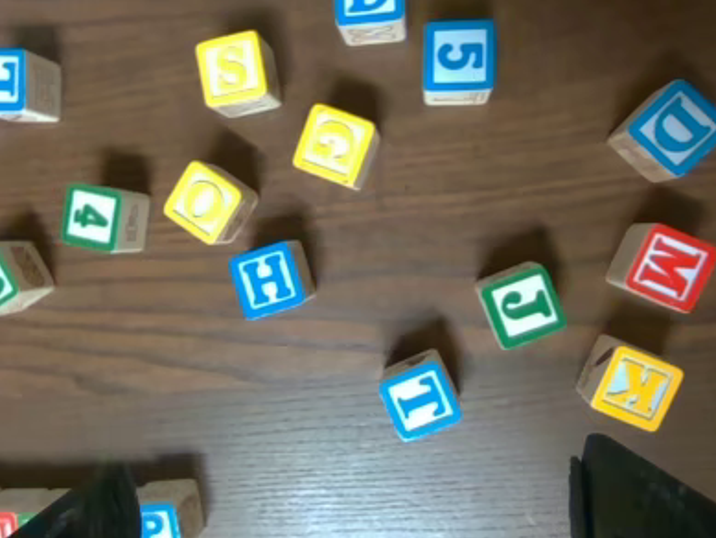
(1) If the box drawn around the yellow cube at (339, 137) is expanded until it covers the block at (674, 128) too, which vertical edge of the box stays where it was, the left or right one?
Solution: left
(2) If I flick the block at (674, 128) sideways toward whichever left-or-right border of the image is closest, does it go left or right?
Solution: right
